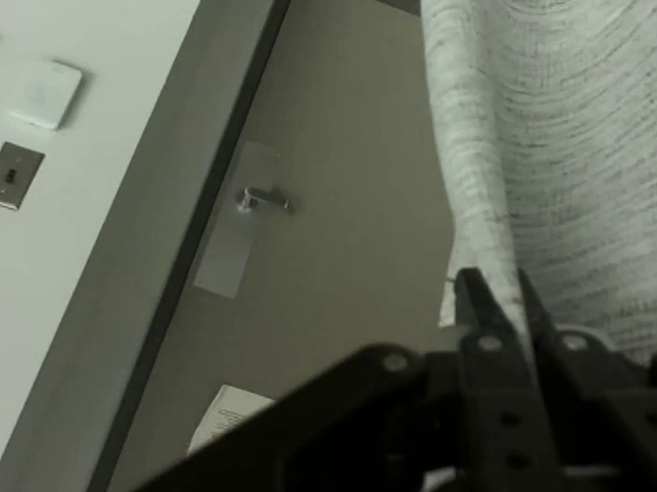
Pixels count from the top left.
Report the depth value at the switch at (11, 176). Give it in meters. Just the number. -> 1.26
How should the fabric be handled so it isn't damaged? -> Grip it gently and move it slowly so it doesn't snag or tear.
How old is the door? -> Can't tell from the photo
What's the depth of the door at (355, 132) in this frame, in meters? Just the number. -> 1.91
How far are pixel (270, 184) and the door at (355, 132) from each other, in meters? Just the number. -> 0.29
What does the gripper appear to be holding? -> A light, streaky grey cloth
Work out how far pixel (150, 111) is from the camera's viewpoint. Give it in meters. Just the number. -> 1.35
